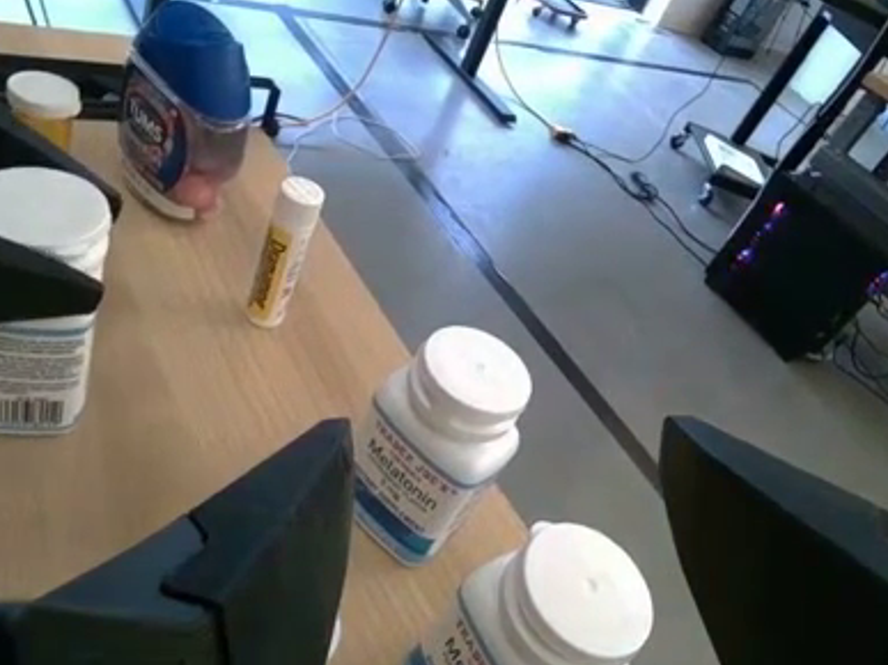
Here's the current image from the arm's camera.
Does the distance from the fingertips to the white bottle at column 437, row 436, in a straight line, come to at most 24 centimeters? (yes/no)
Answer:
yes
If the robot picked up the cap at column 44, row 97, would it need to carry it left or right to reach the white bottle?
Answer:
right
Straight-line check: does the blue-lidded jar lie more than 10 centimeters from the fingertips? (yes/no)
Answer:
yes
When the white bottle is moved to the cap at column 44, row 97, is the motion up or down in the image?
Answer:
up
